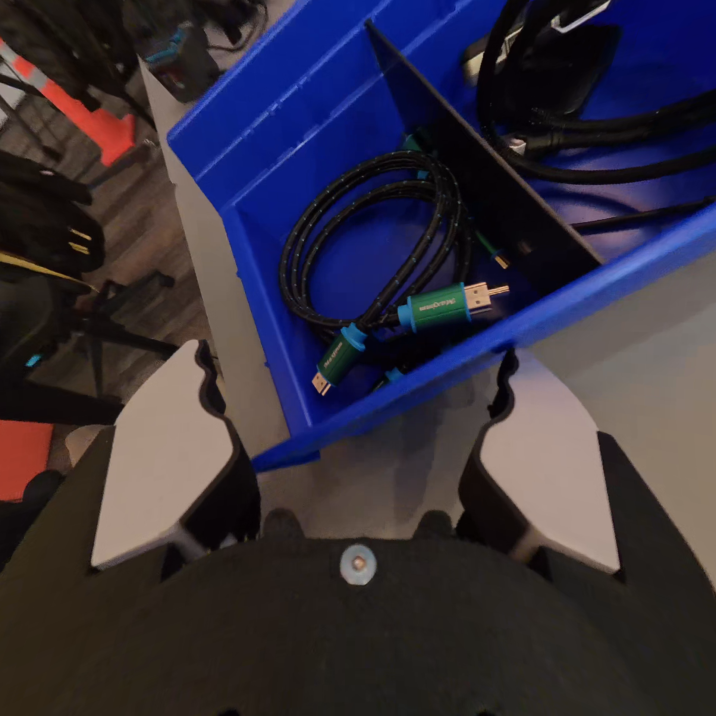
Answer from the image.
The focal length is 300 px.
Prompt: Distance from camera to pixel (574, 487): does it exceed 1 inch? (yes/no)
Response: yes

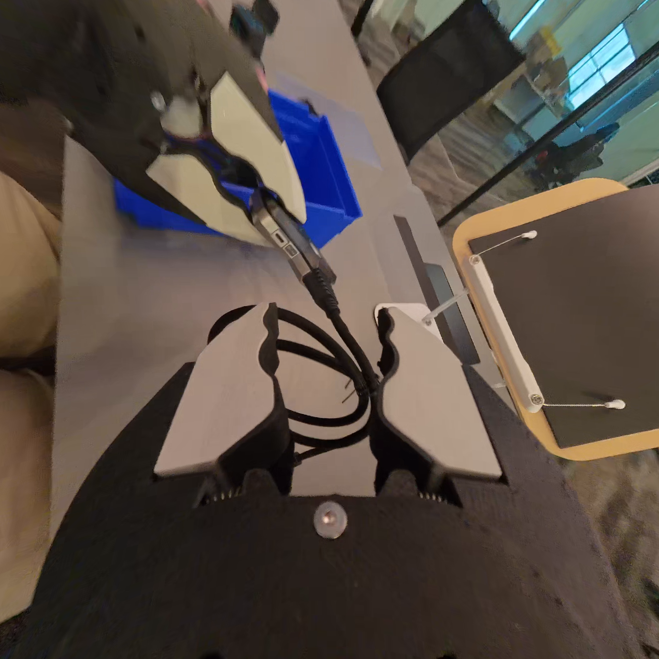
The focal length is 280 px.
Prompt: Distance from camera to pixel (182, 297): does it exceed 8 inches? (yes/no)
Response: yes

